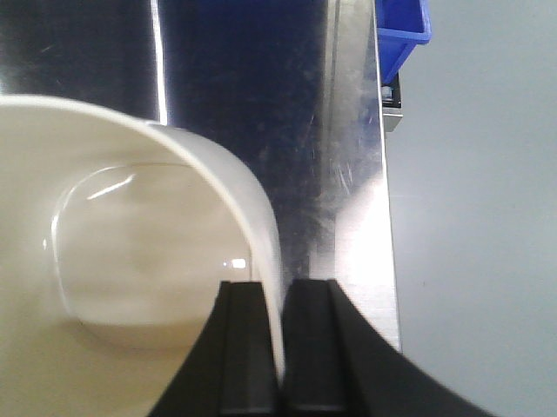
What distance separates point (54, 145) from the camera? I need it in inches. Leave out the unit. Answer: 5.3
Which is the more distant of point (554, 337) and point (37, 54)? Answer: point (554, 337)
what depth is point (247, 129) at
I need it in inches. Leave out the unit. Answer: 12.5
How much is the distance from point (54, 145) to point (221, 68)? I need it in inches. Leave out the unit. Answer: 8.6
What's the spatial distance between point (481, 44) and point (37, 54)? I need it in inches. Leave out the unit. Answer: 52.2
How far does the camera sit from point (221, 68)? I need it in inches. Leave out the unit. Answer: 13.3
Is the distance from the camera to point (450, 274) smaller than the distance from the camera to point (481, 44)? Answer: yep
